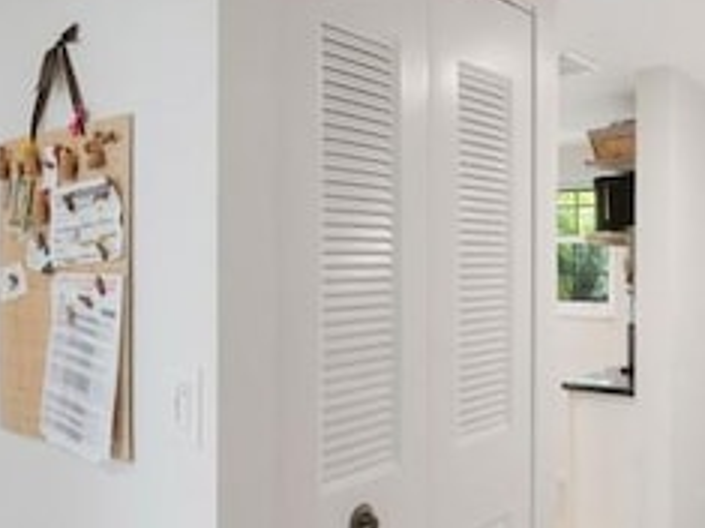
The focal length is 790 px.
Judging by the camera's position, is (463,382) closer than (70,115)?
No

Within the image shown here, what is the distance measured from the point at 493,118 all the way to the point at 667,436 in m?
1.72

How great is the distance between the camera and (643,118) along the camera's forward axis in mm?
3060

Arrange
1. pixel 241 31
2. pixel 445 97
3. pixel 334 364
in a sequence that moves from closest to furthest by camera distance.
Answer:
pixel 241 31, pixel 334 364, pixel 445 97

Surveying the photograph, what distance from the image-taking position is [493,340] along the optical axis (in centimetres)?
193

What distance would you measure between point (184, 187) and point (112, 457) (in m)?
0.49

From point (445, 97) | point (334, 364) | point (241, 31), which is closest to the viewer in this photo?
point (241, 31)

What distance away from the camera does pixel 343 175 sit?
1.47 meters

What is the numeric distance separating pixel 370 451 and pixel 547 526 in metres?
0.88

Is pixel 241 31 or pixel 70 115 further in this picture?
pixel 70 115

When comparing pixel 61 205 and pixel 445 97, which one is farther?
pixel 445 97

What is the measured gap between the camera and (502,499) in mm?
1974

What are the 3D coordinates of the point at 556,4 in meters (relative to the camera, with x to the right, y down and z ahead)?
(0.58, -0.74, 2.22)

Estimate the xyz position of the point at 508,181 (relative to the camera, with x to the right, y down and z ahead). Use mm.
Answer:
(397, -210, 1984)

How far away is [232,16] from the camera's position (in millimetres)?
1213

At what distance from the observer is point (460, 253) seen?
1.81 m

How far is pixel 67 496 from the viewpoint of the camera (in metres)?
1.48

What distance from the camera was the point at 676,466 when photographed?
3.06 metres

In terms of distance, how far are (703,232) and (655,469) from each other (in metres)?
1.02

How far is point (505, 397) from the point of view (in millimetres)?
1982

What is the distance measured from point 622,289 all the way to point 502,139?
3.07 m

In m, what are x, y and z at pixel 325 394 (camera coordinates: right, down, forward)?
(-0.05, 0.24, 1.43)

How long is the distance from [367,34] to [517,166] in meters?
0.67
